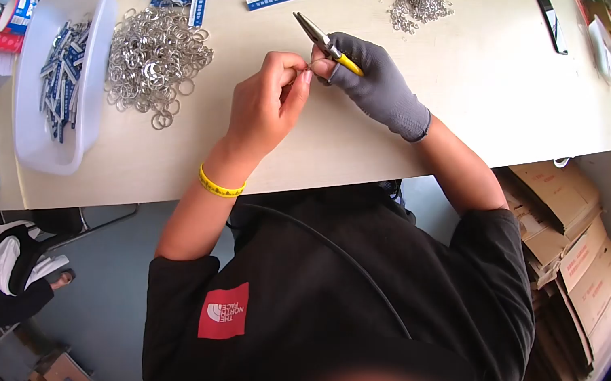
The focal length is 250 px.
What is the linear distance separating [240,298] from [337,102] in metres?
0.25

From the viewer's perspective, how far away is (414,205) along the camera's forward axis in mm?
1121

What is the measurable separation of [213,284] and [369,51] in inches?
11.78

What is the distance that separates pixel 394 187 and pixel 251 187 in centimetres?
27.4

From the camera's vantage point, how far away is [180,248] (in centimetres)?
29.8

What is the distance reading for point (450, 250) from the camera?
0.26 metres

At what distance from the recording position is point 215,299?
23.7 centimetres

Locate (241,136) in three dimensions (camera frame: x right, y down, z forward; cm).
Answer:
(-6.6, -5.6, 24.9)

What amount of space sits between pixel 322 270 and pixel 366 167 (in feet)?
0.52

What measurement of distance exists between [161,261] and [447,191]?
42.2cm

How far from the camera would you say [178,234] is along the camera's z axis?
0.30 m

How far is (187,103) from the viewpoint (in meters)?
0.30

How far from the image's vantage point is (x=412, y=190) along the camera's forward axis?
1.10m

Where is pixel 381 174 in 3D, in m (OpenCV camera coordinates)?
(0.107, -0.021, 0.339)

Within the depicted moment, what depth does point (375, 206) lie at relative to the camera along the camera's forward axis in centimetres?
33.6

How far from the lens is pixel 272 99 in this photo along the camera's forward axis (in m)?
0.22

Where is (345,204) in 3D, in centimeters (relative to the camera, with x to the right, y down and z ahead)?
(5.8, 2.0, 35.6)
